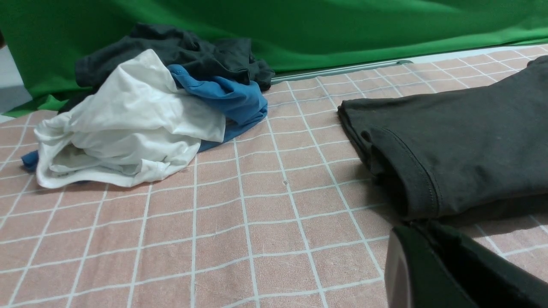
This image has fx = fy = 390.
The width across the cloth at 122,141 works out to 0.115 m.
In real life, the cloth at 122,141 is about 0.181 m long.
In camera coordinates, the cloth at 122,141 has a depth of 0.419 m.
